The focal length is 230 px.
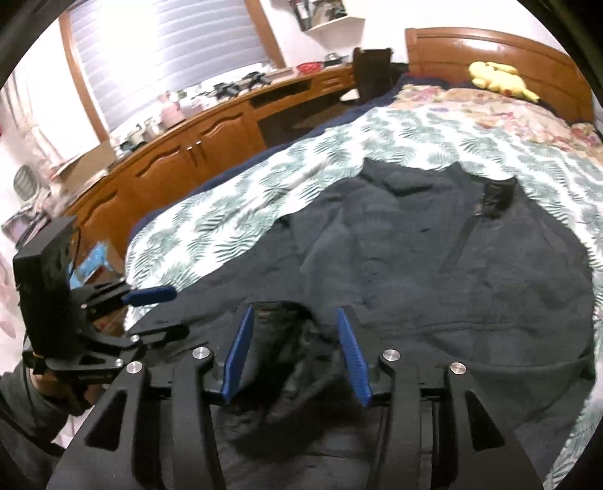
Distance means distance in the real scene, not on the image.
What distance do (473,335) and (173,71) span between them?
189.9cm

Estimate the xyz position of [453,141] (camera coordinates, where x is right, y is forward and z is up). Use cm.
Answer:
(45.3, 49.4, 31.2)

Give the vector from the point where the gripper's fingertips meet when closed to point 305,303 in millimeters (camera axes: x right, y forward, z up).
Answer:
(11, 133, -25)

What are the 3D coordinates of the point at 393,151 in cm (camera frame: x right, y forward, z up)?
(25.3, 51.8, 25.3)

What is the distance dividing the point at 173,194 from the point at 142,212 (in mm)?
190

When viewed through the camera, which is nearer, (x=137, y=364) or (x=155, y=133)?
(x=137, y=364)

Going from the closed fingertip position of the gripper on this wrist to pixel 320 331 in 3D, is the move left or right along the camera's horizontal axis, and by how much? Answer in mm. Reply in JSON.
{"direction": "right", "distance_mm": 25}

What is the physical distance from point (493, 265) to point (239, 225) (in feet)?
1.487

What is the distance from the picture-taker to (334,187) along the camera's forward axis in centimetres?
40.1

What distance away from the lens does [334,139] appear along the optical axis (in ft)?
2.227

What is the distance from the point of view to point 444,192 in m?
0.335

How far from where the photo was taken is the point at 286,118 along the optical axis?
1.337 metres

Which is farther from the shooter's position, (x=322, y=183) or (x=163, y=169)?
(x=163, y=169)

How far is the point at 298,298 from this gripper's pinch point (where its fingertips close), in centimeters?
14.8

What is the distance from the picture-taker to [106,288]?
18.4 centimetres

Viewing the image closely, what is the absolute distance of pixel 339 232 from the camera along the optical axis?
31.1 cm

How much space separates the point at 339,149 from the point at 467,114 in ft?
2.374

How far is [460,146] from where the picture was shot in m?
0.459

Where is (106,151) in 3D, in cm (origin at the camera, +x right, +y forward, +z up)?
(-90.1, 75.9, 47.2)

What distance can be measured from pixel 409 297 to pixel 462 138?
23.29 inches

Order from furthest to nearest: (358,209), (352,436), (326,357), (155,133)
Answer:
1. (155,133)
2. (358,209)
3. (326,357)
4. (352,436)

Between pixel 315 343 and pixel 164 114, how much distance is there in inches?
57.92

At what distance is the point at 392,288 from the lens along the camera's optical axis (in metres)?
0.250

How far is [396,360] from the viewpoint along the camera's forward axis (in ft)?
0.230

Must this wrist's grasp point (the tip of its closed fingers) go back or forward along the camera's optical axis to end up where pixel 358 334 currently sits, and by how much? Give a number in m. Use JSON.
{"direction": "back", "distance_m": 0.038}

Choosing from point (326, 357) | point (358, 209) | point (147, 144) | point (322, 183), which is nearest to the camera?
point (326, 357)
